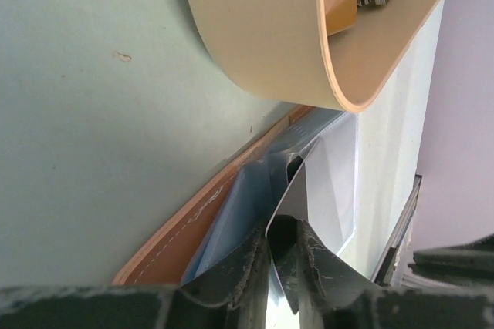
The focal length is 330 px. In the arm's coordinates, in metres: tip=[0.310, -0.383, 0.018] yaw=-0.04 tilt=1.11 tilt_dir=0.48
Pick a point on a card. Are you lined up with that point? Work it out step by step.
Card: pixel (295, 193)
Where the gripper would land if lowered vertically: (262, 219)
Offset right in the image ≈ -0.001 m
Offset up in the image ≈ 0.018 m
Image right, in the arm's axes = (cos(yaw), sin(yaw)) = (cos(-0.04), sin(-0.04)) = (0.999, -0.040)
Image up, in the arm's axes = (-sin(yaw), cos(yaw)) = (0.040, 0.999)
Move = offset right × image right + offset up × image up = -0.001 × (0.999, -0.040) + 0.018 × (0.040, 0.999) = (0.000, 0.018) m
New position = tip + move = (0.310, -0.383) + (0.000, 0.018) = (0.310, -0.365) m
Distance to move = √(0.000² + 0.018²) = 0.018 m
Lined up (within 0.02 m)? 0.018 < 0.02, so yes
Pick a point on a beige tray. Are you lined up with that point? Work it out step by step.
Beige tray: pixel (265, 46)
Where the gripper would land if lowered vertically: (262, 219)
Offset right in the image ≈ -0.038 m
Offset up in the image ≈ 0.076 m
Image right, in the arm's axes = (cos(yaw), sin(yaw)) = (cos(-0.04), sin(-0.04)) = (0.999, -0.040)
Image up, in the arm's axes = (-sin(yaw), cos(yaw)) = (0.040, 0.999)
Move = offset right × image right + offset up × image up = -0.038 × (0.999, -0.040) + 0.076 × (0.040, 0.999) = (-0.035, 0.077) m
New position = tip + move = (0.310, -0.383) + (-0.035, 0.077) = (0.275, -0.306) m
Distance to move = √((-0.035)² + 0.077²) = 0.085 m
Lined up (within 0.02 m)? 0.085 ≥ 0.02, so no
